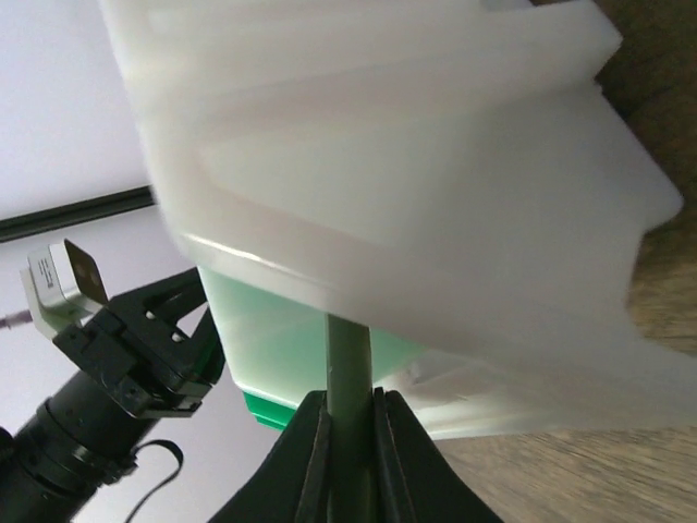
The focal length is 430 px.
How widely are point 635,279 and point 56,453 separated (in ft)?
0.90

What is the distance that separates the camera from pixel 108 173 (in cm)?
65.2

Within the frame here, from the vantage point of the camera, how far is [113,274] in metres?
0.72

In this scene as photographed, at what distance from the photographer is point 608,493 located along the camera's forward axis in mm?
109

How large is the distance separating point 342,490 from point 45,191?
73.3cm

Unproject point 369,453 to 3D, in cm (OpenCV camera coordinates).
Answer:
(0.4, 3.5, 7.7)

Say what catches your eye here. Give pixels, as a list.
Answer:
- white bin [414, 163]

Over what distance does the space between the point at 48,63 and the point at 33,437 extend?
34.3cm

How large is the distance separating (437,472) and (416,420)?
0.02 meters

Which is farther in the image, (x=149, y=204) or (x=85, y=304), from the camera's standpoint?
(x=149, y=204)

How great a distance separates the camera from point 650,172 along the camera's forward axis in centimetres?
7.4

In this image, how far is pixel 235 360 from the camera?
141 mm

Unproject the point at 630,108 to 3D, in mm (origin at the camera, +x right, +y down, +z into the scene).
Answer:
(51, -27, 75)

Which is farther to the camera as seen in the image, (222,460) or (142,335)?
(222,460)

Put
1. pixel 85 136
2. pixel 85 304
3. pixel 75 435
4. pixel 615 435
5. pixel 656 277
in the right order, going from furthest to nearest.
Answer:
pixel 85 136 > pixel 85 304 > pixel 75 435 > pixel 615 435 > pixel 656 277

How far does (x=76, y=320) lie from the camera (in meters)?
0.26

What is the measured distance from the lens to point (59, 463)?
0.742ft

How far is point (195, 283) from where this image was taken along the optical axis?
0.27m
